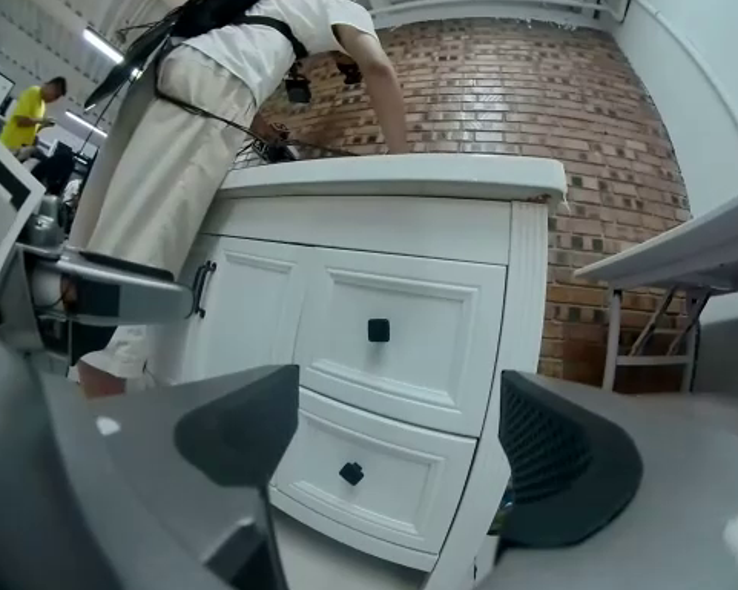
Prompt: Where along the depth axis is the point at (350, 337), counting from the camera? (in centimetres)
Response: 33.1 centimetres

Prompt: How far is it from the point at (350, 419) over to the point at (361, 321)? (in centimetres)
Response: 13.9 centimetres

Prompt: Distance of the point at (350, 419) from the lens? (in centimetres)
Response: 31.3 centimetres

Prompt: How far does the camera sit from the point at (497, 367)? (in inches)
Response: 9.8 inches

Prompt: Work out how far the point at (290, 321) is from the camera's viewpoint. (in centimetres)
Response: 37.3 centimetres

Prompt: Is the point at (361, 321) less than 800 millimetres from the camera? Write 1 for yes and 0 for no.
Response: 1

